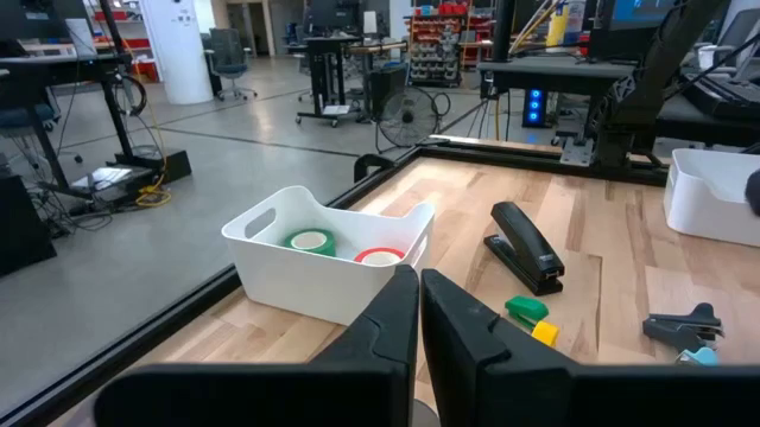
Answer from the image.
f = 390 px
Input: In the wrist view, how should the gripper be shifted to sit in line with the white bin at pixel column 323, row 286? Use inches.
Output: 2.6 to the left, 4.9 down
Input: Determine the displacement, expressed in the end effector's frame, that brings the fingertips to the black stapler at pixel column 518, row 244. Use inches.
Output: 5.5 to the right, 4.8 down, 11.8 forward
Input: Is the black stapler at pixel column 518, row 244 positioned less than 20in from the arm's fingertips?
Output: yes
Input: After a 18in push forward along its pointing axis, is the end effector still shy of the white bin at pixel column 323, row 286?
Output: no
